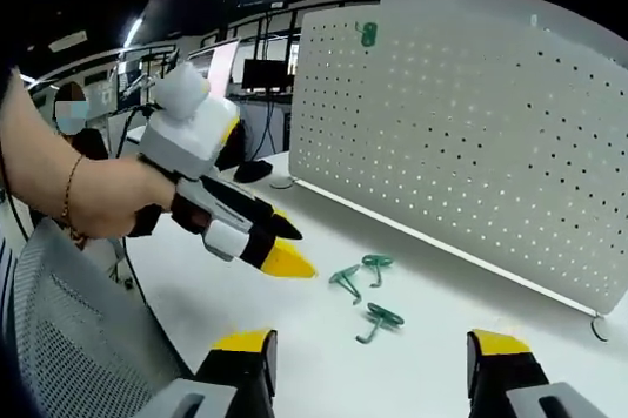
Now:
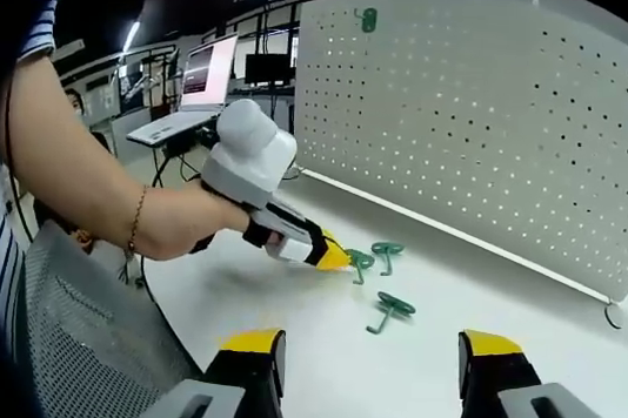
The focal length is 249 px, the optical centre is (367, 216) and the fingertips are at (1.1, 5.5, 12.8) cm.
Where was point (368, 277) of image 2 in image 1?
[360, 289]
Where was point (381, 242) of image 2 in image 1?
[372, 254]
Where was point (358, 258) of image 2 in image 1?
[348, 271]
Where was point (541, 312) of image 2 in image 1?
[528, 326]
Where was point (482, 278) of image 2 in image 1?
[471, 292]
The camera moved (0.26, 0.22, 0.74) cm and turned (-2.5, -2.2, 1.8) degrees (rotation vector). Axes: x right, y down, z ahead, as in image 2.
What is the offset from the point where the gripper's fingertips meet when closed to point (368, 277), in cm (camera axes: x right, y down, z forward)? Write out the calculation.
In image 1: (360, 289)
Lens distortion: small
Without the rotation = (360, 289) rotated by (2.5, 2.2, -1.8) degrees = (372, 277)
Shift in x = 372 − 368 = 4 px, too small to triangulate
Estimated depth ≈ 29.6 cm
Right of the camera ≈ 0.2 cm
Down from the camera ≈ 7.4 cm
Offset = (right, down, depth) − fingertips = (0.2, 7.4, 29.6) − (1.1, 5.5, 12.8) = (-0.9, 1.9, 16.8) cm
Between the fingers? no
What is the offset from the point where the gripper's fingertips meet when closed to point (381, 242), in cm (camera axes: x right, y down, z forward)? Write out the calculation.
In image 1: (372, 254)
Lens distortion: small
Without the rotation = (372, 254) rotated by (2.5, 2.2, -1.8) degrees = (383, 243)
Shift in x = 383 − 381 = 2 px, too small to triangulate
Estimated depth ≈ 32.8 cm
Right of the camera = (x − centre x) × depth ÷ focal length = (381 − 367) × 32.8 ÷ 249 = 1.8 cm
Down from the camera = (y − centre y) × depth ÷ focal length = (242 − 216) × 32.8 ÷ 249 = 3.4 cm
Offset = (right, down, depth) − fingertips = (1.8, 3.4, 32.8) − (1.1, 5.5, 12.8) = (0.7, -2.1, 20.0) cm
Between the fingers? no
